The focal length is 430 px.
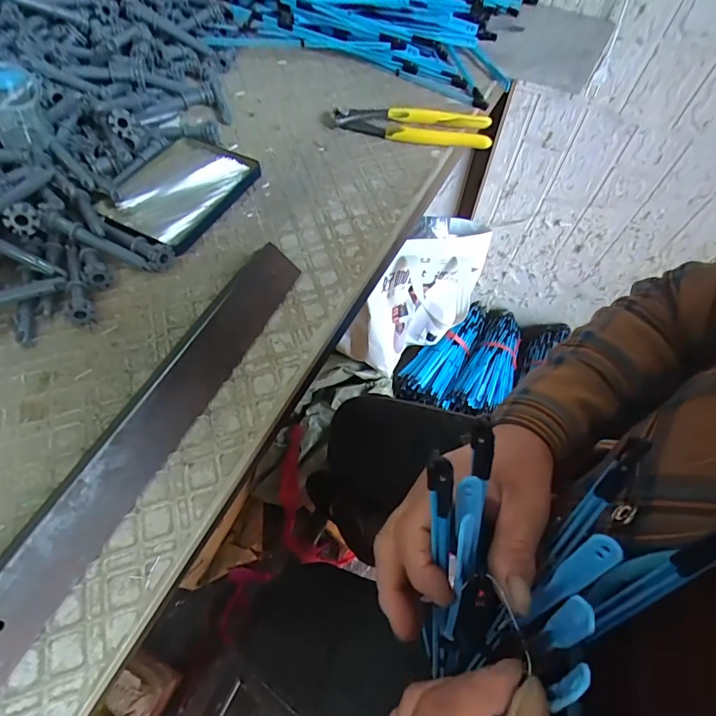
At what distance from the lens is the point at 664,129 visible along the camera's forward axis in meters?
0.630

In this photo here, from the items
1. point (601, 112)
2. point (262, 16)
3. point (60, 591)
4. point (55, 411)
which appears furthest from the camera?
point (601, 112)

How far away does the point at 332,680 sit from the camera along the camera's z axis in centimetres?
39.0

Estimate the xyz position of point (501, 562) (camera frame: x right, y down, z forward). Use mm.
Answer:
(67, 96, 203)

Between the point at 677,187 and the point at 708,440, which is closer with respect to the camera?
the point at 708,440

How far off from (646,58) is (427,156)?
15.52 inches

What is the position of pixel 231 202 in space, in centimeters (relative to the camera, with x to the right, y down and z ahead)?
(-11.6, -14.3, 39.8)

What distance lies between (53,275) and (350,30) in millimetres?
439

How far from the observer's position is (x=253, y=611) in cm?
42.4

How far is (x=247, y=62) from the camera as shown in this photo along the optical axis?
1.708 feet

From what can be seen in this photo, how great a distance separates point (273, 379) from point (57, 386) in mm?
149

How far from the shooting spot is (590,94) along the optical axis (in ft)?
2.045

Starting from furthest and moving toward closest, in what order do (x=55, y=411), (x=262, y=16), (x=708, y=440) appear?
(x=262, y=16)
(x=55, y=411)
(x=708, y=440)

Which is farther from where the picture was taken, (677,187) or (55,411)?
(677,187)

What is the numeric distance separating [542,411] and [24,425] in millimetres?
338

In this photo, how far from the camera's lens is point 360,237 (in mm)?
380

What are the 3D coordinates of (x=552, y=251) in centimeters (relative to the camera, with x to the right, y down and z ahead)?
(40.0, -21.9, 89.1)

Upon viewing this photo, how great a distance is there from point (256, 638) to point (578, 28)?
31.80 inches

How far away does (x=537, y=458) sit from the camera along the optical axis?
249mm

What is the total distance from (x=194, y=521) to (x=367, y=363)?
66.1cm

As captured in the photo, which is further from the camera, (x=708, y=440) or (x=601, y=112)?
(x=601, y=112)

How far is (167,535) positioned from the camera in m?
0.254

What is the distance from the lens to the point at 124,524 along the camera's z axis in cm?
25.7
